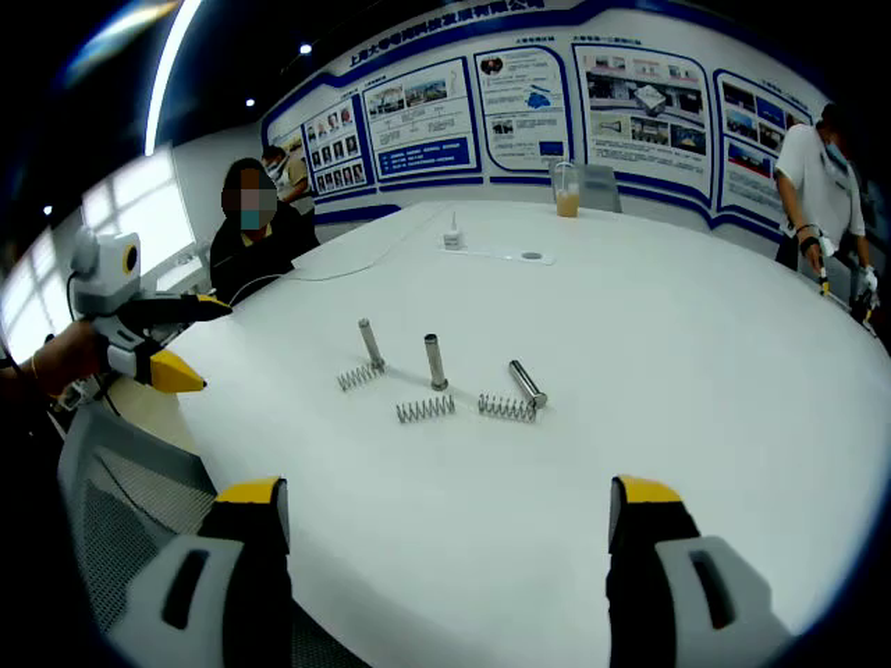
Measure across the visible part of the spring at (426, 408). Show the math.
True span ~ 5.3 cm
Endpoints: (396, 414), (454, 403)
Span in pixels = sqrt((454 - 396)**2 + (414 - 403)**2) = 59 px
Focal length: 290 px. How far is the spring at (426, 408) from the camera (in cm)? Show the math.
Depth = focal length * true span / span in pixels = 290 * 5.3 / 59 = 26.1 cm
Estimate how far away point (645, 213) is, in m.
1.60
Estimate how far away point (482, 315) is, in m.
0.38
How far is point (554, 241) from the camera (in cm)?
60.5
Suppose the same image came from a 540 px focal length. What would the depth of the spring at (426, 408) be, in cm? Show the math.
Depth = focal length * true span / span in pixels = 540 * 5.3 / 59 = 48.5 cm
